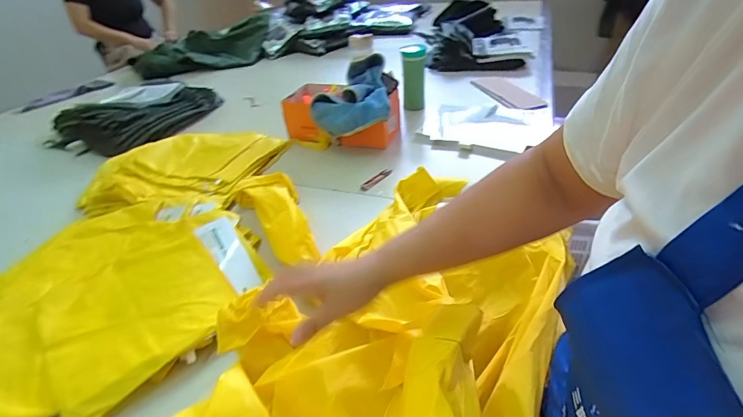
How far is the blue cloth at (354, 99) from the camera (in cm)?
99.7
